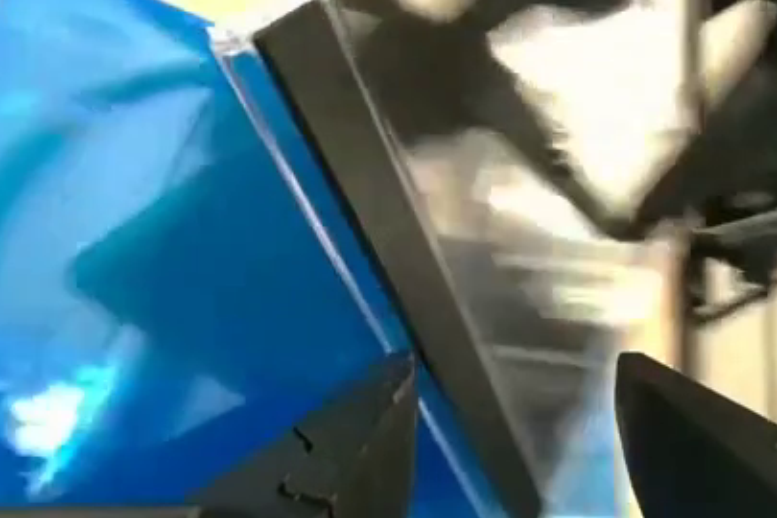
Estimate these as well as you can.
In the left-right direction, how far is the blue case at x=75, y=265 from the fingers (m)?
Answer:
For the blue case at x=75, y=265: 0.092 meters left.
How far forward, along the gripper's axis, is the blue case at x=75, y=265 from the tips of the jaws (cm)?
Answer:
Approximately 2.5 centimeters.
